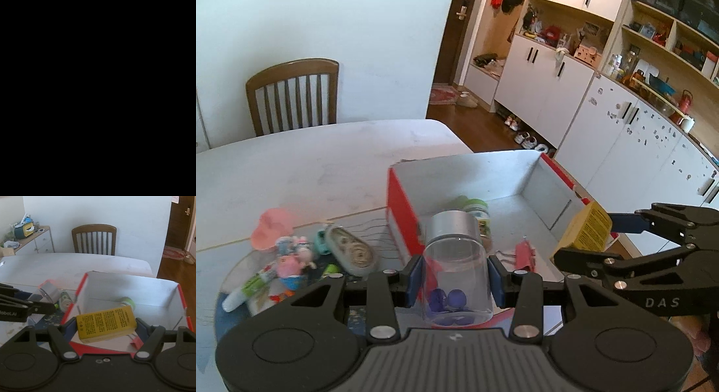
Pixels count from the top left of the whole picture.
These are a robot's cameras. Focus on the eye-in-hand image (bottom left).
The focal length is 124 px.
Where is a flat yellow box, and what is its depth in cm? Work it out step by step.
Location: (106, 323)
Edge pixels: (77, 330), (135, 318)
Size in the image = √((135 - 77)² + (330 - 318)²) = 59 px
Real size ≈ 6.1 cm
Distance from the camera = focal length × real size / size in the image = 124 × 6.1 / 59 = 12.8 cm
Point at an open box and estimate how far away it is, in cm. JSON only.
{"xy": [126, 283], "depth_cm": 35.8}
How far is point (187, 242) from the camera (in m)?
2.336
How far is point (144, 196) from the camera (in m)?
0.860
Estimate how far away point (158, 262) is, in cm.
132.4
